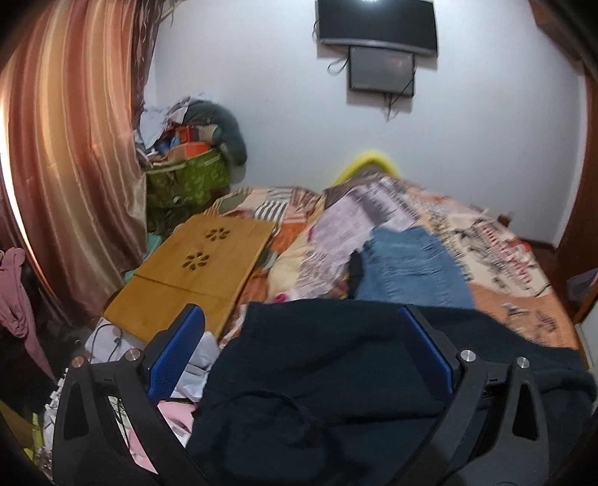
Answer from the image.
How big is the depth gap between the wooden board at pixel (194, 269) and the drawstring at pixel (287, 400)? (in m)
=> 0.318
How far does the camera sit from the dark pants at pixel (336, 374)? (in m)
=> 0.238
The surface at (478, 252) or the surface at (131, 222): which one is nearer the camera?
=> surface at (478, 252)
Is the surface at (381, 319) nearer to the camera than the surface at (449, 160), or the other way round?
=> surface at (381, 319)
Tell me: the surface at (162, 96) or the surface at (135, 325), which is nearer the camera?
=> surface at (135, 325)
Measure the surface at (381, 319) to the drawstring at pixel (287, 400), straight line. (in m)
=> 0.160
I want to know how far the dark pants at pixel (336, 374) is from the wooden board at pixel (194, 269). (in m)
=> 0.439
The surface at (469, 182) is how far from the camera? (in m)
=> 1.241
